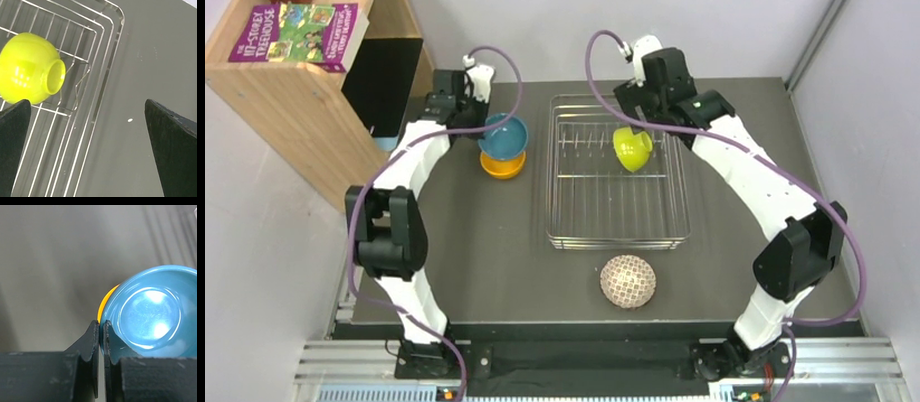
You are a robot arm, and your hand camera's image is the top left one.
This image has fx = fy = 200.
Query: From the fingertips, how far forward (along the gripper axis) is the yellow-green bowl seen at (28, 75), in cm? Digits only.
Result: 9.2
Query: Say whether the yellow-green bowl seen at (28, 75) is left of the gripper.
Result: Yes.
